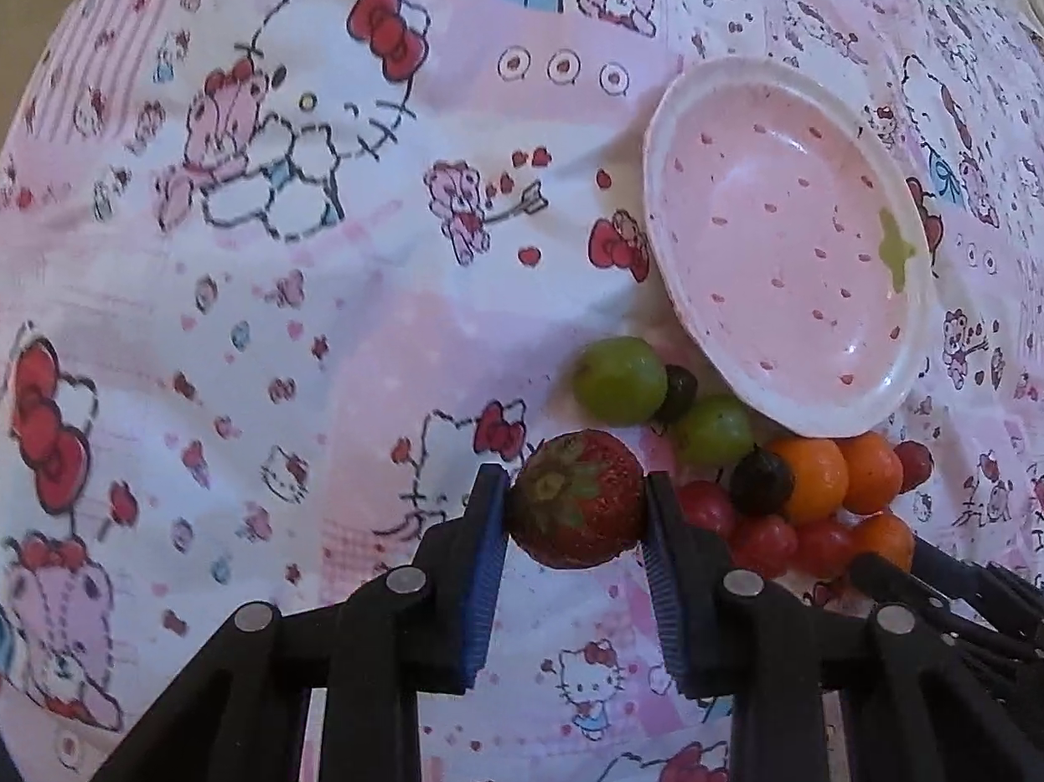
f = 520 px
For a two-finger grasp, how wide is the green grape at [617, 373]?
It measures about 34 millimetres.

camera to the green grape at [617, 373] distance pls
About 178 millimetres.

If I drew a straight line from the green grape at [617, 373] to the orange at [818, 465], how long would it be?
Estimated: 100 millimetres.

Distance of the pink plate from the lens?
About 251 millimetres from the camera.

